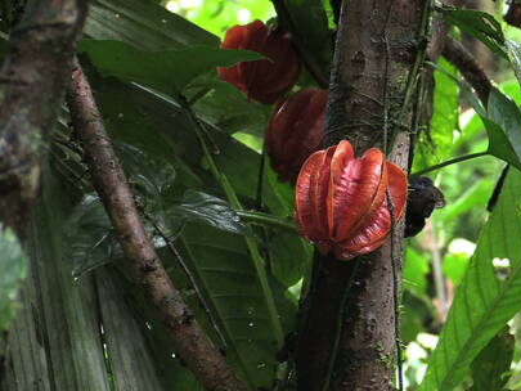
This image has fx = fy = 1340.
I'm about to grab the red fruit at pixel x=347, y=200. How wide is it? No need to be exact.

7 cm

